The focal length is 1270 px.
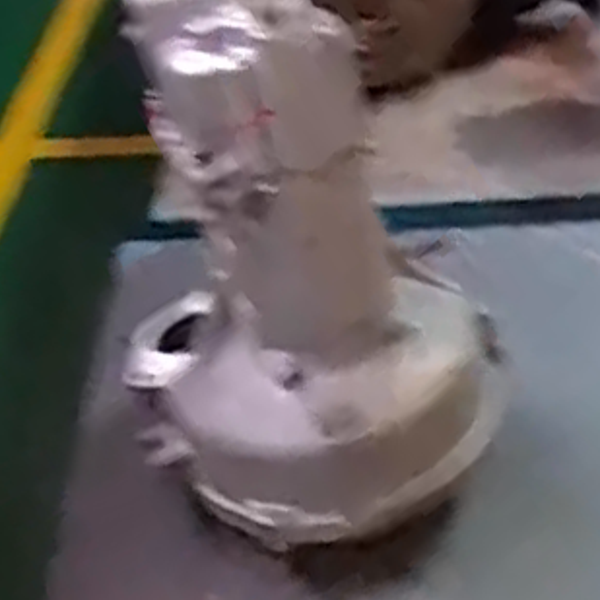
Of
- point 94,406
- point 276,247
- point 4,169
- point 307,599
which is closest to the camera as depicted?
point 276,247

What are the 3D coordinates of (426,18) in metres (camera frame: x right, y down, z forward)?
(0.153, -0.342, 1.531)

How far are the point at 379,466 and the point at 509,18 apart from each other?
32.99 inches

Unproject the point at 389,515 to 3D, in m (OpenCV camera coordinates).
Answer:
(0.067, 0.160, 0.960)

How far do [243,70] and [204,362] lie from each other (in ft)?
0.88

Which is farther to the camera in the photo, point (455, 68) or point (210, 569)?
point (455, 68)

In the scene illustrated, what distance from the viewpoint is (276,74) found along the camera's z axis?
2.615 feet

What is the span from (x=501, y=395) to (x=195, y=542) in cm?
28.1

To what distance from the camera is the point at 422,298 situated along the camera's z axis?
3.055 feet

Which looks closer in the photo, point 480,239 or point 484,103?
point 480,239

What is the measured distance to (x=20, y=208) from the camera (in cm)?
236.8

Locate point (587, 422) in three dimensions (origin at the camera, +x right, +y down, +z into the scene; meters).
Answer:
(0.240, 0.102, 1.073)

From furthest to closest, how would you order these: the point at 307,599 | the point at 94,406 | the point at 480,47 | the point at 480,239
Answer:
the point at 480,47 → the point at 480,239 → the point at 94,406 → the point at 307,599

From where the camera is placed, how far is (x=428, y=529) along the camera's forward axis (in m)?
0.98

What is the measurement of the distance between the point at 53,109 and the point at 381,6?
1.32m

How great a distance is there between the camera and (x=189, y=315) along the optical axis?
43.18 inches

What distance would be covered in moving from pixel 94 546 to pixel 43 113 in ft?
5.98

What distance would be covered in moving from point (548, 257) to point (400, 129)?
0.31m

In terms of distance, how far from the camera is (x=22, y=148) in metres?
2.67

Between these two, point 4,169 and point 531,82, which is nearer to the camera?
point 531,82

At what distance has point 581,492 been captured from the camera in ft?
3.35

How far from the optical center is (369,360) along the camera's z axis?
924 mm

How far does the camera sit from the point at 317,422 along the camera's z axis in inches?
35.95
